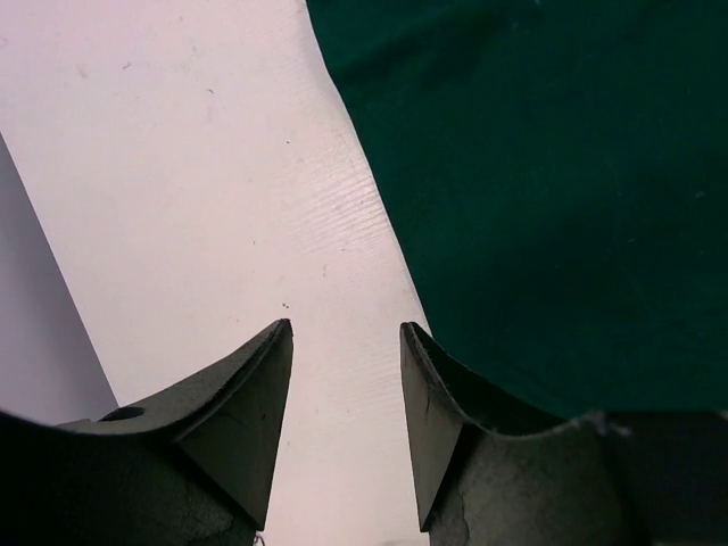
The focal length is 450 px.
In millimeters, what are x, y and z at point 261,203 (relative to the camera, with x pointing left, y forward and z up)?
(72, 319, 54)

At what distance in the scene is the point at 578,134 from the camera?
0.844 feet

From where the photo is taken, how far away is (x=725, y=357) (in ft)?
0.841

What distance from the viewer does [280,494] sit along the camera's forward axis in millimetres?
355

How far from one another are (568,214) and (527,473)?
25.2 centimetres

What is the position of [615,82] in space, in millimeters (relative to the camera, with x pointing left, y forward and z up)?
(-143, 248, 110)

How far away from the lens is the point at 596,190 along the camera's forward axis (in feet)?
0.851

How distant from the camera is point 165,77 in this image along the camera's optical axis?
0.322 meters

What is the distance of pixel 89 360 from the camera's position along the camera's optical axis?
0.387m

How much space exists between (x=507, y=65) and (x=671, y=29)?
84mm

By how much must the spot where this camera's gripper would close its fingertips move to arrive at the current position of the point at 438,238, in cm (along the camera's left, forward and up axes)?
(-5.4, 13.8, 4.3)

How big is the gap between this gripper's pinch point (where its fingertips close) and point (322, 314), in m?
0.173

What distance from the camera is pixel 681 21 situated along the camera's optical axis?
0.235m

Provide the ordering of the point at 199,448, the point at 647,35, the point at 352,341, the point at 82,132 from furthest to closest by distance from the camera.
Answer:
the point at 82,132, the point at 352,341, the point at 647,35, the point at 199,448

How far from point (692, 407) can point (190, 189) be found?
0.362 meters

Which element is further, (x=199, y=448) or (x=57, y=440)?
(x=199, y=448)

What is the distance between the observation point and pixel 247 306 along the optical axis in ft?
1.100

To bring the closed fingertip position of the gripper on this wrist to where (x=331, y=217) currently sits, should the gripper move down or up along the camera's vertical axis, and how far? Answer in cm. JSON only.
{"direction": "up", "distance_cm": 5.8}

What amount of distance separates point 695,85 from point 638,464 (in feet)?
0.946

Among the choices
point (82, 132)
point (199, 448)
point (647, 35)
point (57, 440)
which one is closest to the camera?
point (57, 440)

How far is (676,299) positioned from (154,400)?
0.283m

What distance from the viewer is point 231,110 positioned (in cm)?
31.3

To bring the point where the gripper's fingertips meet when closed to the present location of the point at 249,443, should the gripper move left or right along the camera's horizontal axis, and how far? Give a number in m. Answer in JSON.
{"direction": "left", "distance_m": 0.019}

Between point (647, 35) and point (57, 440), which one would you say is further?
point (647, 35)

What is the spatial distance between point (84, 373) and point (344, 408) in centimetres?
24.1

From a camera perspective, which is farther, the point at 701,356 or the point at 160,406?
the point at 701,356

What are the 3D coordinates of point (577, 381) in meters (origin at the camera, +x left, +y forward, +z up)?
(-0.136, 0.280, -0.065)
